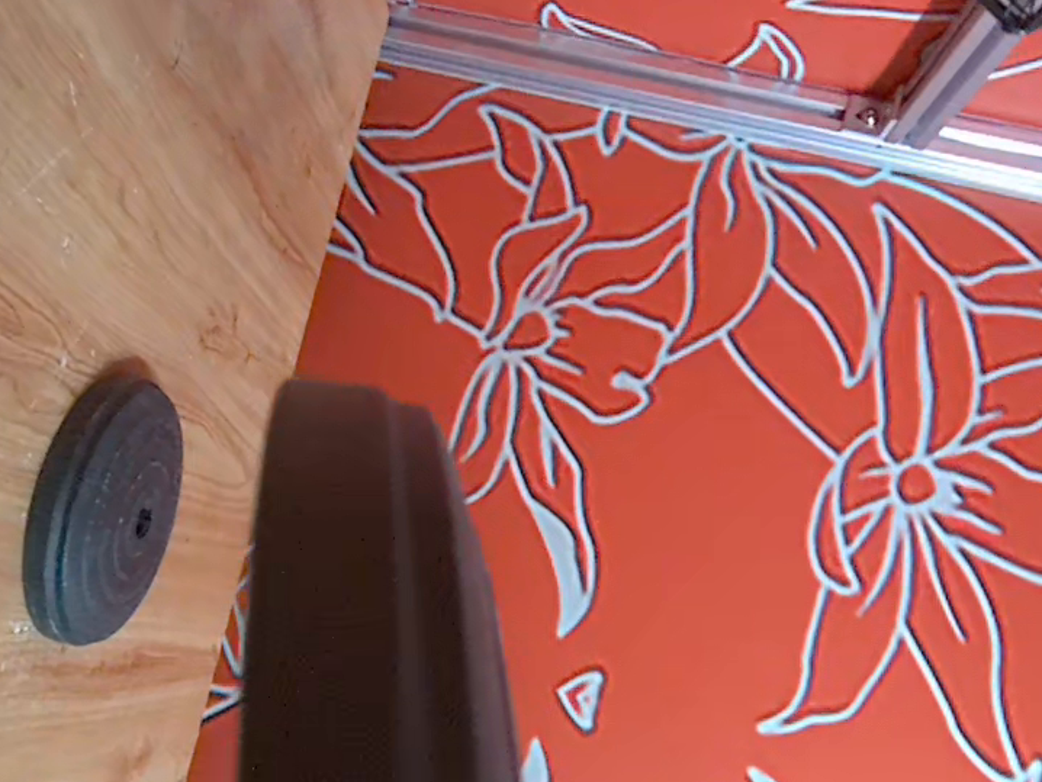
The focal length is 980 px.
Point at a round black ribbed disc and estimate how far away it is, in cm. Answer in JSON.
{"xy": [103, 501], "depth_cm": 39.2}
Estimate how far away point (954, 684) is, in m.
0.695
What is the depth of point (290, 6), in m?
0.523
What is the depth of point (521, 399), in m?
0.758
